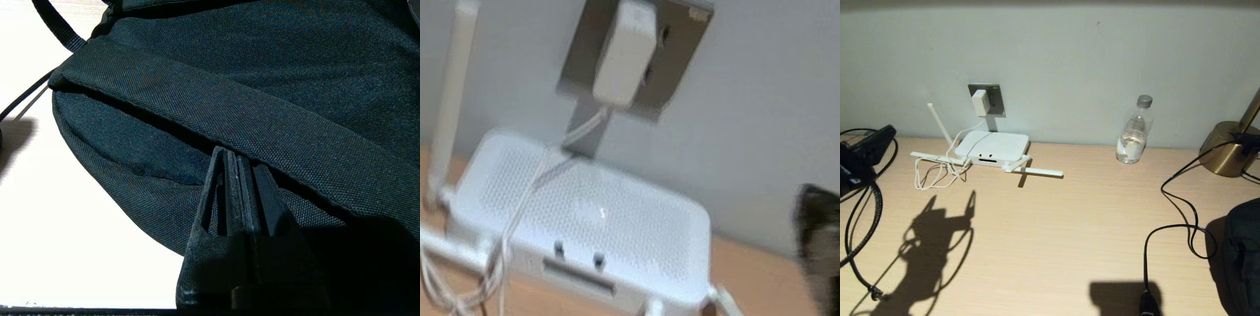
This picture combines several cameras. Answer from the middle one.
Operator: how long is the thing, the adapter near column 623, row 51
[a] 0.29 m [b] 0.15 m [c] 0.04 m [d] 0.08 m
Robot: d
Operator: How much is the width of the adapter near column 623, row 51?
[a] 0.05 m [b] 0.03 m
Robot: b
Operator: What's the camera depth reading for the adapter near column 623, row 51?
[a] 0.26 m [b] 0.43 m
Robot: b
